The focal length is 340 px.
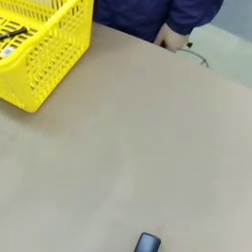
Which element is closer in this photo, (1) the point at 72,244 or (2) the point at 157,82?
(1) the point at 72,244

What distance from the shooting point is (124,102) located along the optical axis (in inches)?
24.14

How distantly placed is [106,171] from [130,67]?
0.216 meters

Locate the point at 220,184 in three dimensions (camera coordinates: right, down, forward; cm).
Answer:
(15.5, 9.1, 53.8)

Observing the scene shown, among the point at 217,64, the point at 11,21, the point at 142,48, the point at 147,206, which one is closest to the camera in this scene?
the point at 147,206

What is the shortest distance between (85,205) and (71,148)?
0.104 m

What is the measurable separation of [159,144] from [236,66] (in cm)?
145.4

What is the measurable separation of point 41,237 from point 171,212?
0.205 metres

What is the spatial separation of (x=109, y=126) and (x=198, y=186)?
18.0 centimetres

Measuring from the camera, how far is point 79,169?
552 millimetres

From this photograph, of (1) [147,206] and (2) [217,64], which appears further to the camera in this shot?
(2) [217,64]

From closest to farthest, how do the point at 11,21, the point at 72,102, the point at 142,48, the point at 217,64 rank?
1. the point at 72,102
2. the point at 142,48
3. the point at 11,21
4. the point at 217,64

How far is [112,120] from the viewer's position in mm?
594

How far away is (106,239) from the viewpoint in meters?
0.497

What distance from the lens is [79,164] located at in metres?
0.556

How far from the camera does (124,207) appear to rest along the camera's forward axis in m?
0.521

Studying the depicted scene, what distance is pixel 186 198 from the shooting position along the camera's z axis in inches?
20.78

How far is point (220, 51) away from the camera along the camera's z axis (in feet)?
6.247

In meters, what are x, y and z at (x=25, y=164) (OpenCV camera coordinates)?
(-0.168, 0.063, 0.557)

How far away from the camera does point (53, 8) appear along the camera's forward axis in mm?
642

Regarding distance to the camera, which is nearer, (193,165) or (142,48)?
(193,165)

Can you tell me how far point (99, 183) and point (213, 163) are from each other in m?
0.193

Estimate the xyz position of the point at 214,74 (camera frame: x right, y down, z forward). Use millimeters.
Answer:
(172, -100, 642)
